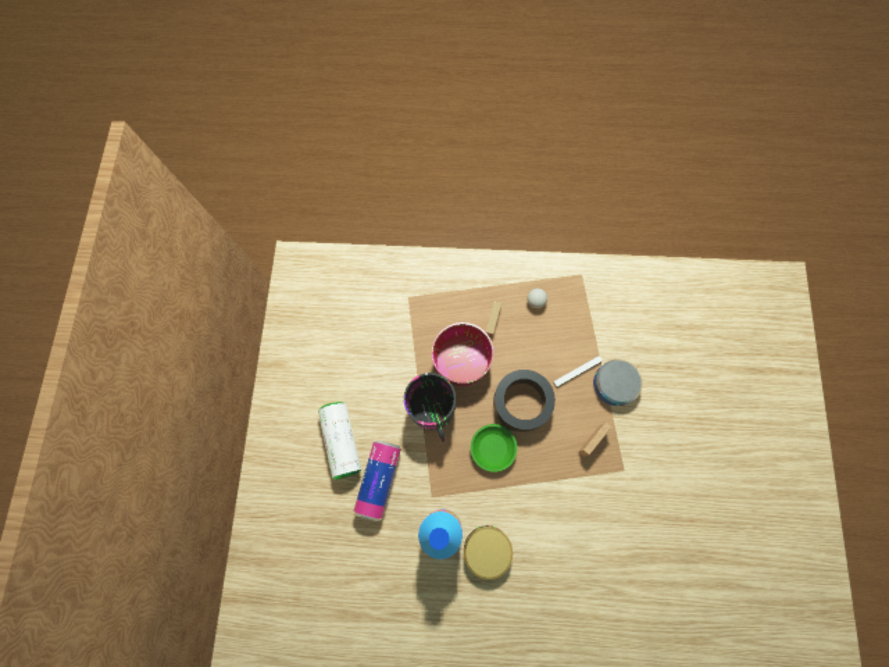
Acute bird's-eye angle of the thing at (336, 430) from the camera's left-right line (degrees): 74 degrees
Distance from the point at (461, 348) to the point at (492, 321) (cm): 8 cm
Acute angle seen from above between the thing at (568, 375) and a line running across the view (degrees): 29 degrees
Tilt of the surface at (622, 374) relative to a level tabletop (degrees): 0 degrees
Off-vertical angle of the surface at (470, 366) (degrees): 90 degrees
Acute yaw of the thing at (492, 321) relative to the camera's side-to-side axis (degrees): 74 degrees
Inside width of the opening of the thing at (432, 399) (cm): 8 cm
